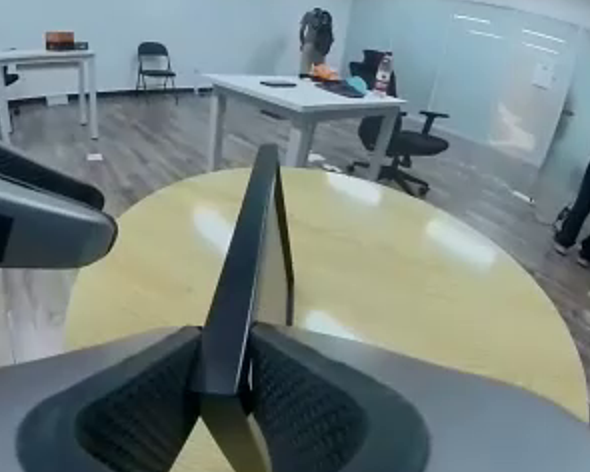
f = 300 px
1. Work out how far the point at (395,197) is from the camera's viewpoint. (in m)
Roughly 0.58 m.
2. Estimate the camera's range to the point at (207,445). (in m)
The camera is 0.18 m from the point at (207,445).
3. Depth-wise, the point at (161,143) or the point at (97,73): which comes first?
The point at (161,143) is in front.
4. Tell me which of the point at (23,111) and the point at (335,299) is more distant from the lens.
The point at (23,111) is farther.
